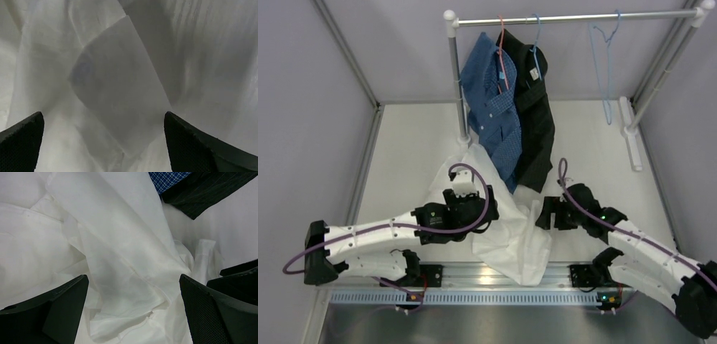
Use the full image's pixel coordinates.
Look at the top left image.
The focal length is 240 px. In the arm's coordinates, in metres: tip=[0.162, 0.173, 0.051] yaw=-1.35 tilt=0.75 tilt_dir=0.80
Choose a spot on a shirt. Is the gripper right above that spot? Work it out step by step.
Shirt: at (109, 75)
Going straight down, the gripper lands at: (129, 96)
Offset right in the image ≈ 0.009 m, ignoring height (the point only appears left of the landing spot because of the viewpoint)
Offset up in the image ≈ 0.029 m
Image right, in the arm's axes = (cos(yaw), sin(yaw)) = (cos(-1.35), sin(-1.35)) = (0.219, -0.976)
Image up, in the arm's axes = (-sin(yaw), cos(yaw)) = (0.976, 0.219)
Move = offset right × image right + offset up × image up = 0.009 × (0.219, -0.976) + 0.029 × (0.976, 0.219) = (0.030, -0.002) m
Goal = tip + move = (0.162, 0.173) + (0.030, -0.002) = (0.192, 0.171) m
Distance to move = √(0.030² + (-0.002)²) = 0.030 m
Lined up (within 0.02 m)? 0.030 ≥ 0.02, so no
